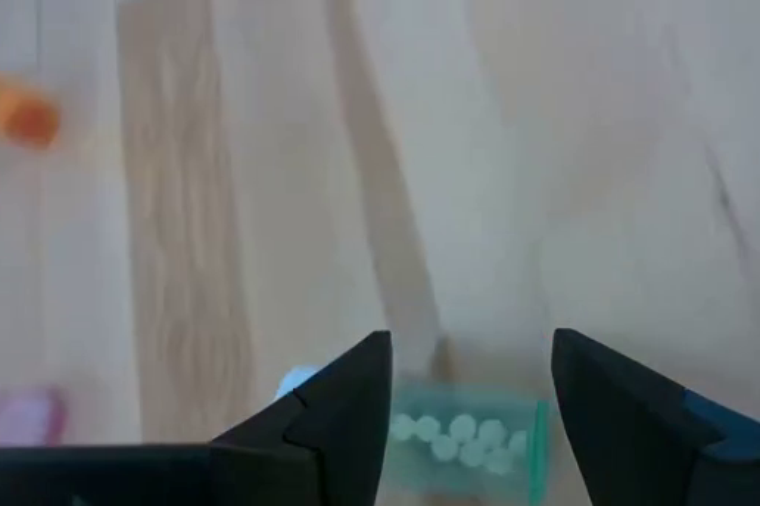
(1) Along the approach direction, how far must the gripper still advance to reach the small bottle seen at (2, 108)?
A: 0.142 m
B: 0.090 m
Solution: B: 0.090 m
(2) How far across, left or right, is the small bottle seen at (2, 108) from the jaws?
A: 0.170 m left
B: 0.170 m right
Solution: A: 0.170 m left
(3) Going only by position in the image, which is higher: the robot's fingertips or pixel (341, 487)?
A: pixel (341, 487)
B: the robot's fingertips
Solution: B: the robot's fingertips
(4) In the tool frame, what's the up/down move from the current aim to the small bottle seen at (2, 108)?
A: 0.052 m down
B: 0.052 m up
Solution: B: 0.052 m up
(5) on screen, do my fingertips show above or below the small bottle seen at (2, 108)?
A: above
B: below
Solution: B: below
